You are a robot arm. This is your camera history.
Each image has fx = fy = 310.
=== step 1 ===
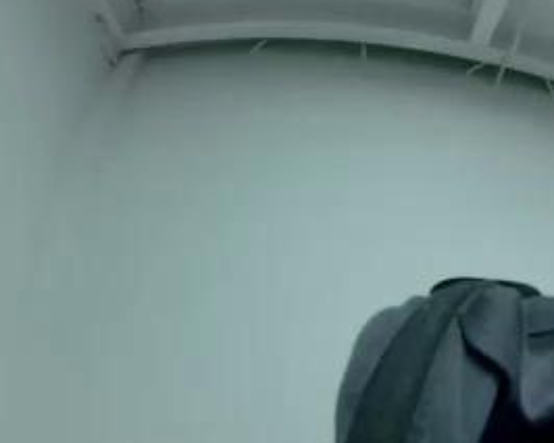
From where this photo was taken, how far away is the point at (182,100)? approx. 1.82 meters
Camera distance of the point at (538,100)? approx. 1.46 meters
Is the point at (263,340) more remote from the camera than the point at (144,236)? no
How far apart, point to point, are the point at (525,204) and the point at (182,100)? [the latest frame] approx. 1.88 meters
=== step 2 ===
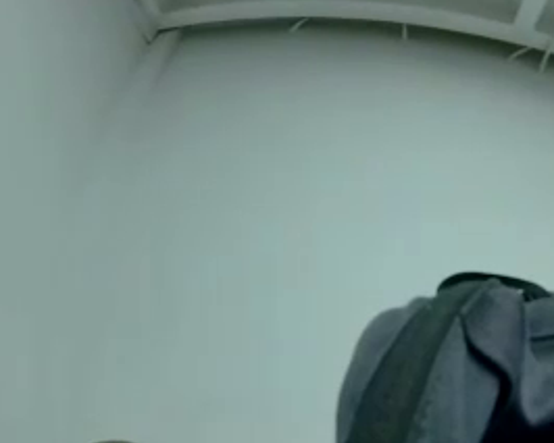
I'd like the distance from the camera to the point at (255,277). approx. 1.22 meters
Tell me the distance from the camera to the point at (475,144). approx. 1.23 meters
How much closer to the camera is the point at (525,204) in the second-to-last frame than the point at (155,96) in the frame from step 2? 0.64 meters
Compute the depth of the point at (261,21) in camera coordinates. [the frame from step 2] approx. 1.93 meters
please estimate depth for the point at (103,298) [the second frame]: approx. 1.36 meters
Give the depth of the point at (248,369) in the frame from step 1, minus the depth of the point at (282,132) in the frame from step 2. -0.36 meters
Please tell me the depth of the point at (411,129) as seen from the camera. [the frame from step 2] approx. 1.34 meters
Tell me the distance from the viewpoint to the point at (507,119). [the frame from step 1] approx. 1.43 meters
